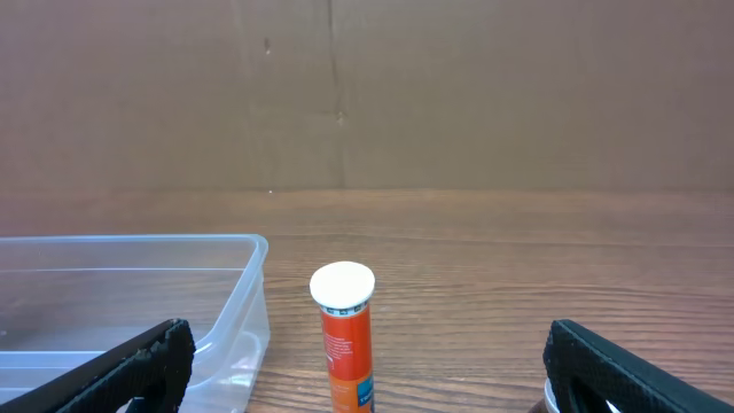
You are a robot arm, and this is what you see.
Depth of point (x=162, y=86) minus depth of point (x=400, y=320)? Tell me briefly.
23.6 cm farther.

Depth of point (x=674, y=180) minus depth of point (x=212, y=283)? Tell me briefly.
20.2 cm farther.

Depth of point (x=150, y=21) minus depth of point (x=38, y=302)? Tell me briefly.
16.4 cm farther.

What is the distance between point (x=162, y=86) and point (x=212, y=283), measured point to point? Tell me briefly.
roughly 38.8 cm

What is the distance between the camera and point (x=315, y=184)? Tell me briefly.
Its depth is about 64.6 cm.

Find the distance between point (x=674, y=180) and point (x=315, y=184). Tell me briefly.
It's about 57.5 cm.

